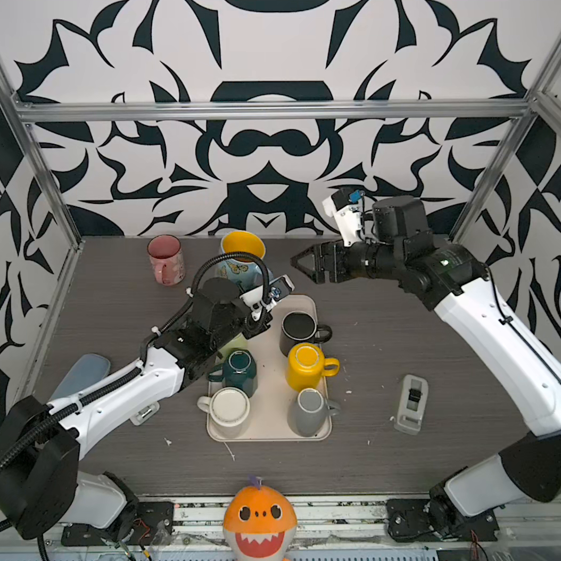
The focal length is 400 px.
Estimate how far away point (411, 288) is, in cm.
53.0
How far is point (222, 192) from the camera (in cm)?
115.8
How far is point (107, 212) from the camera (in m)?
1.207
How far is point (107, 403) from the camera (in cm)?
48.5
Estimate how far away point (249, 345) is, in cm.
98.7
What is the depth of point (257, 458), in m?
0.833
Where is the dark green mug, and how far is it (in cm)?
(239, 369), 83.6 cm
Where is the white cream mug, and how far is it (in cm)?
(228, 408), 81.9 cm
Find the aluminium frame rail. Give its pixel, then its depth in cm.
(23, 111), 94.3 cm
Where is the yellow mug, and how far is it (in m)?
(308, 366), 0.859 m
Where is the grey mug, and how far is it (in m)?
(307, 413), 0.791 m
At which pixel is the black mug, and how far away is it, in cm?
(298, 328), 92.4 cm
